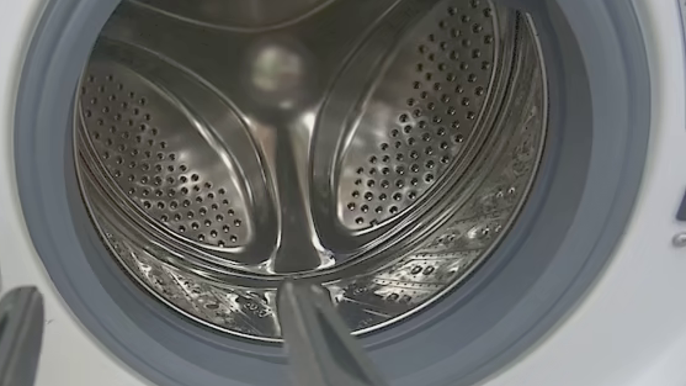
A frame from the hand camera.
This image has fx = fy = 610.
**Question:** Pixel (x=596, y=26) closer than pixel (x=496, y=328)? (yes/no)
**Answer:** yes

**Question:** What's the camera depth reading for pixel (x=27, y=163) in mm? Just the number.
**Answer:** 322

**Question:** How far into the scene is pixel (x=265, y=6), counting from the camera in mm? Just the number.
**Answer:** 686

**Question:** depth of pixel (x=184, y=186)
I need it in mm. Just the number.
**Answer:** 752

